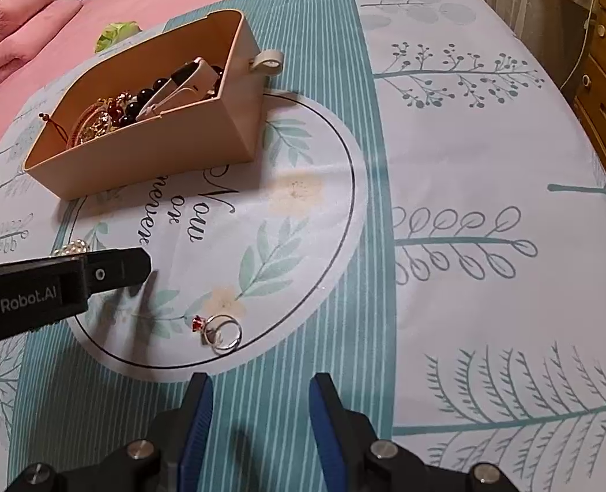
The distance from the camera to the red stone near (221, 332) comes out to 15.3 cm.
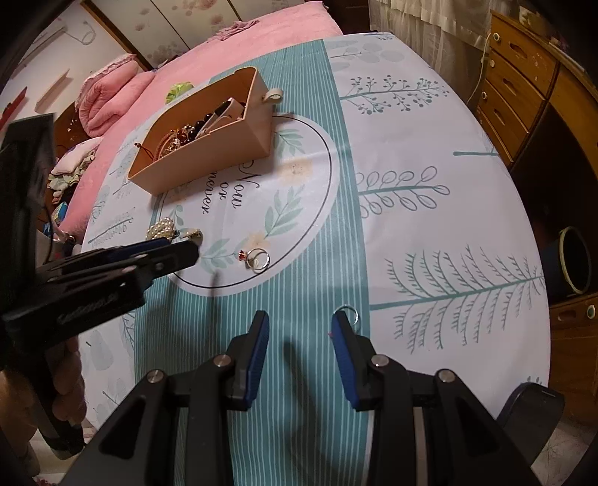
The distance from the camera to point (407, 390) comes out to 6.1 cm.
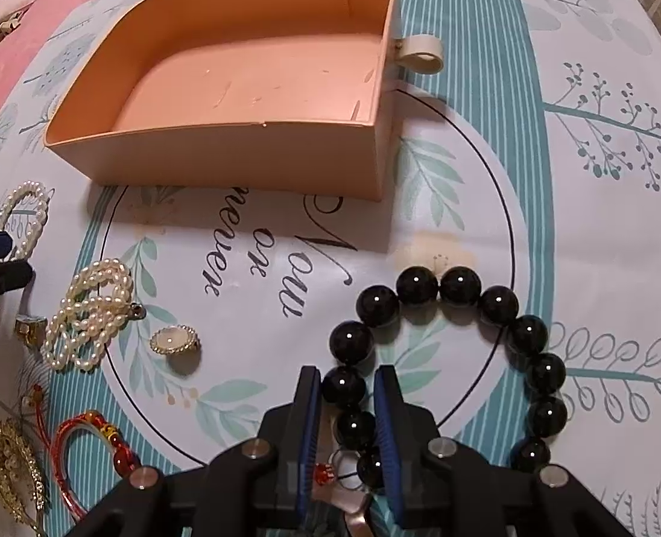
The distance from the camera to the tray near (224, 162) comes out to 13.9 cm.
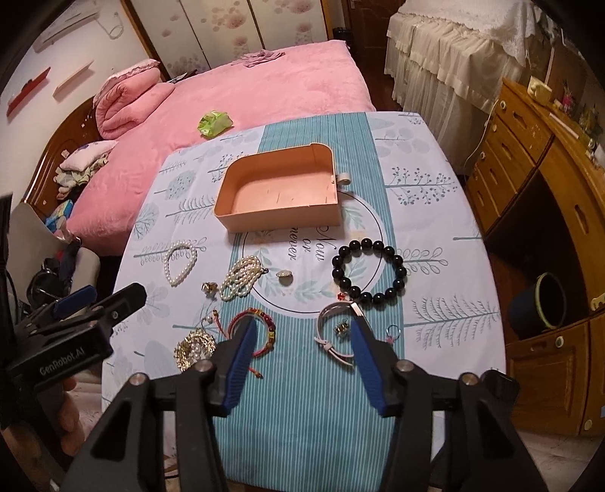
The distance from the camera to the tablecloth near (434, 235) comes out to 28.0 cm.
